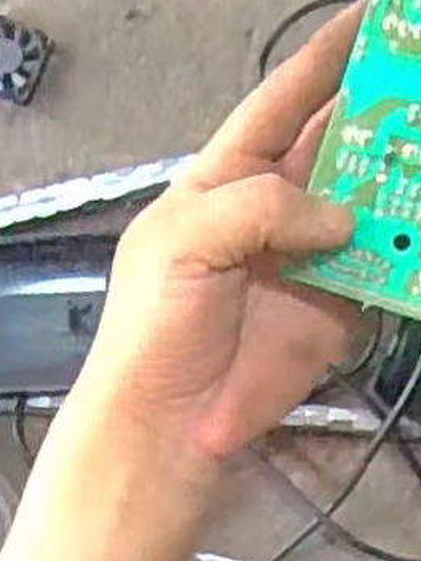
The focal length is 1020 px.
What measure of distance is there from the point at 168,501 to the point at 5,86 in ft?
1.43

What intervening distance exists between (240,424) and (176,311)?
0.05 meters

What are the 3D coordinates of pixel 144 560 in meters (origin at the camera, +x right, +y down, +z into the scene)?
(-0.022, 0.094, 0.334)

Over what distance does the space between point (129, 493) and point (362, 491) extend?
32.6 centimetres

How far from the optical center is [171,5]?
72.2 cm

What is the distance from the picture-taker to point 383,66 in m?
0.33

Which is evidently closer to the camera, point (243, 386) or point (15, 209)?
point (243, 386)

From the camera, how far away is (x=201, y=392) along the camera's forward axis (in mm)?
335

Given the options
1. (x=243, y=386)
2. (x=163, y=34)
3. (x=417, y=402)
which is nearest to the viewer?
(x=243, y=386)

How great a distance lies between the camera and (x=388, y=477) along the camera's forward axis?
0.63 m

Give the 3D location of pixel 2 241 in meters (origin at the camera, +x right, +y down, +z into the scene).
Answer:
(-0.134, -0.025, 0.665)

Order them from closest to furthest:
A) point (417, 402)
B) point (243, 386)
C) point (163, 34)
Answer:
point (243, 386) → point (417, 402) → point (163, 34)

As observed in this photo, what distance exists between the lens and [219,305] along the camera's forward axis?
1.053 feet

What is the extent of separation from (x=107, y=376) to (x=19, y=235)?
0.35m

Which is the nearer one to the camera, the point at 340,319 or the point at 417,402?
the point at 340,319

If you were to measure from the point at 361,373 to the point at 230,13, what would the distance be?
0.855 feet

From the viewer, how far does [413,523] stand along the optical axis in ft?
2.06

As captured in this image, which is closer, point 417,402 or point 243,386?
point 243,386

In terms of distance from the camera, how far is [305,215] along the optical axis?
31.6 cm

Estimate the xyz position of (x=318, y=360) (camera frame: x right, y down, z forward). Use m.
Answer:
(0.037, 0.028, 0.357)

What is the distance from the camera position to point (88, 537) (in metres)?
0.33

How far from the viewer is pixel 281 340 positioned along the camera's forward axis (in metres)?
0.35
